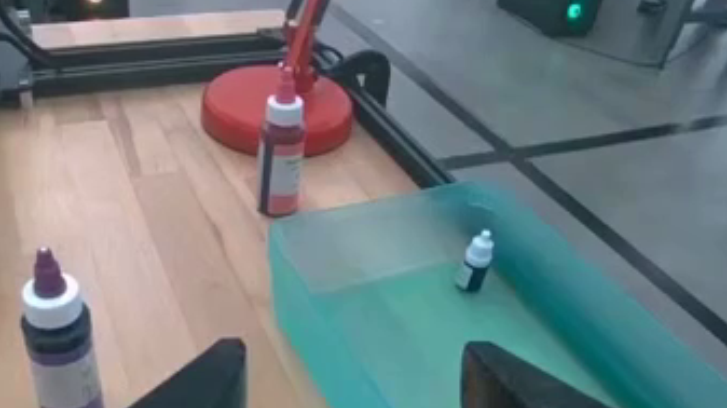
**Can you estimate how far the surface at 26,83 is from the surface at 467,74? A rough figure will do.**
2475 mm

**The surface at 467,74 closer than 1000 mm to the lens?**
No

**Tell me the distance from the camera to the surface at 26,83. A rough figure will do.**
655 mm

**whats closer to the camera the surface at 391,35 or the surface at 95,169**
The surface at 95,169

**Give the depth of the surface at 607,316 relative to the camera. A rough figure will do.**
454 mm

